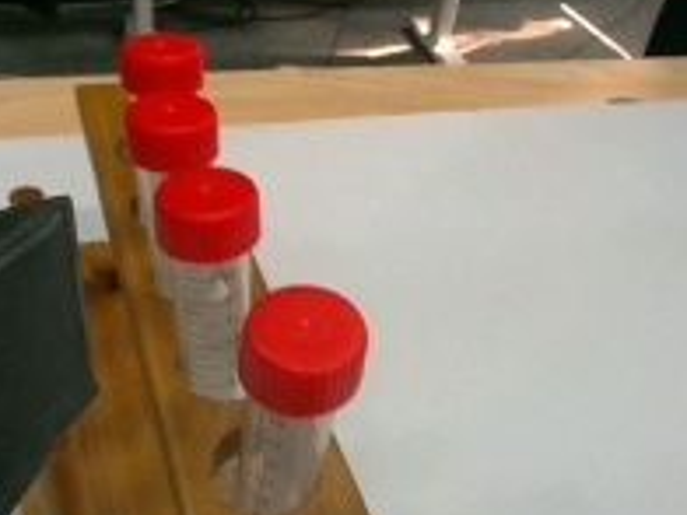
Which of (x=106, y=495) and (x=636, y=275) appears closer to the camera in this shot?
(x=106, y=495)

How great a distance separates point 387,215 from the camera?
1.222ft

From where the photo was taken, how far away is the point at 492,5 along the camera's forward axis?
7.276ft

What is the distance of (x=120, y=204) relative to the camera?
0.22m

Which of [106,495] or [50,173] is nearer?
[106,495]

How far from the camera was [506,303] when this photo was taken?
0.34m

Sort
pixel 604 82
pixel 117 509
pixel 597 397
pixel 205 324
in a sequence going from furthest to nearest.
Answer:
1. pixel 604 82
2. pixel 597 397
3. pixel 117 509
4. pixel 205 324

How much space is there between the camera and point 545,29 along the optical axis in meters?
2.14

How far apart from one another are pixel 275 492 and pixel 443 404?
0.15m

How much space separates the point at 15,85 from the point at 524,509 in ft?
1.21

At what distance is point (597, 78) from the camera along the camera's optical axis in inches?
22.75

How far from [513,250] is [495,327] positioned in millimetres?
56

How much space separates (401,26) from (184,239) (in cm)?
197.9

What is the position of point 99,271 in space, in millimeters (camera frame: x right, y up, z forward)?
(-92, -5, 295)

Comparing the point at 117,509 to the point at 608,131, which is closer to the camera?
the point at 117,509

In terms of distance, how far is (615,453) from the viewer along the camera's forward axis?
0.926 feet

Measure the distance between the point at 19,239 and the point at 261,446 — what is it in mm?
74

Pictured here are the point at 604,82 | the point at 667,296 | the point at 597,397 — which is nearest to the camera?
the point at 597,397

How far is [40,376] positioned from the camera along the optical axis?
0.08m

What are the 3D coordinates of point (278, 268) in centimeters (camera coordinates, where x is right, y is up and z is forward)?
(-2.8, -0.4, 33.4)

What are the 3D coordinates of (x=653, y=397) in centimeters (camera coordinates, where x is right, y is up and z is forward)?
(12.5, -5.6, 30.6)

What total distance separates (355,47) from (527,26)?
0.58m

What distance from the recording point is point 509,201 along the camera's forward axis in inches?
15.66
